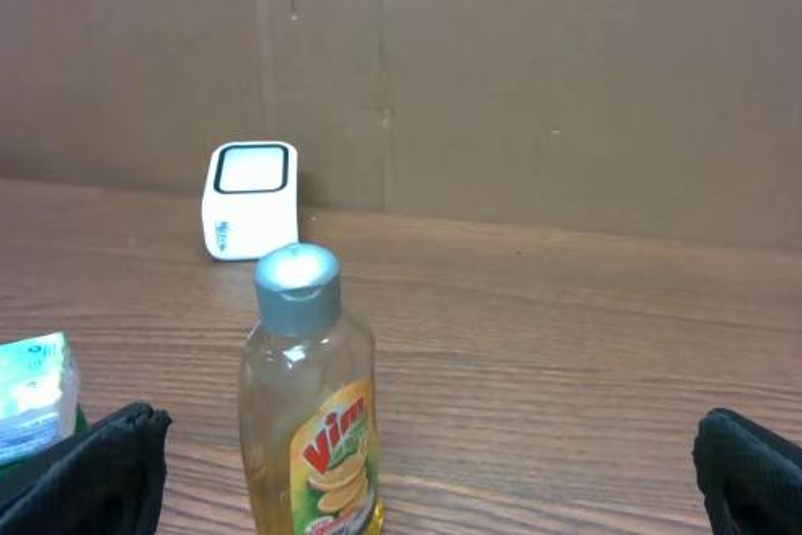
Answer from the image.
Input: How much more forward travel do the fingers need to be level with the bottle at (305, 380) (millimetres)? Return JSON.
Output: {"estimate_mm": 86}
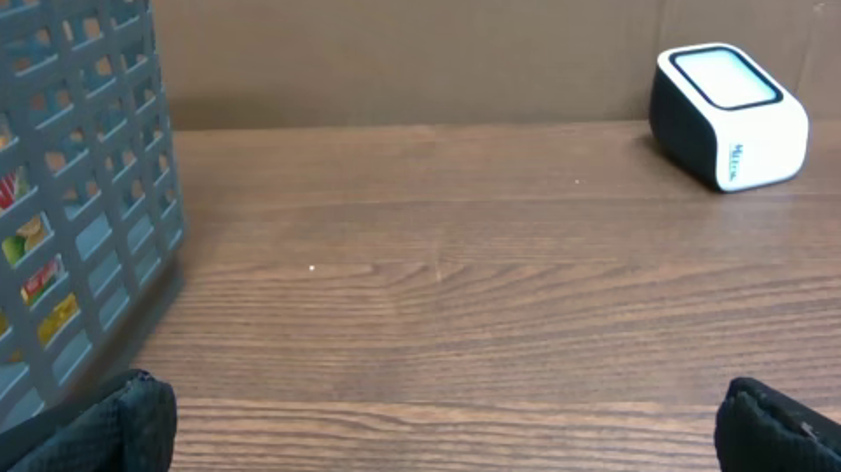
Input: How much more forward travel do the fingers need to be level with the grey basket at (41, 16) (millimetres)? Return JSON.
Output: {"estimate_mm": 175}
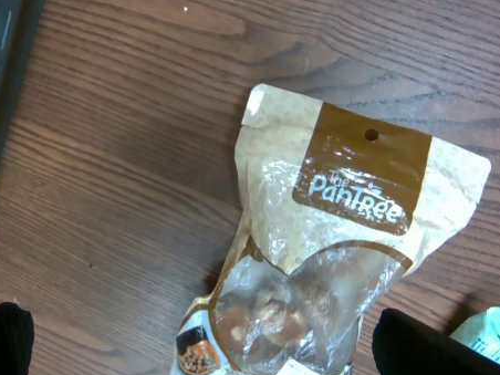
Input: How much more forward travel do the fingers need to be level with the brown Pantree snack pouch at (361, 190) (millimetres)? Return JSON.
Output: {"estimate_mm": 122}
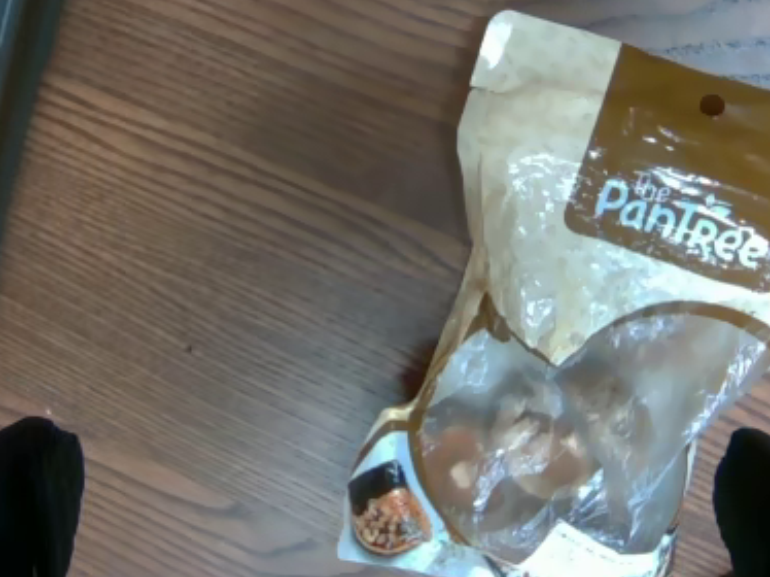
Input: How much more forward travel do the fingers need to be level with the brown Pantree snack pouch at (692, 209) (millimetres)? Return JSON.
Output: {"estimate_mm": 122}
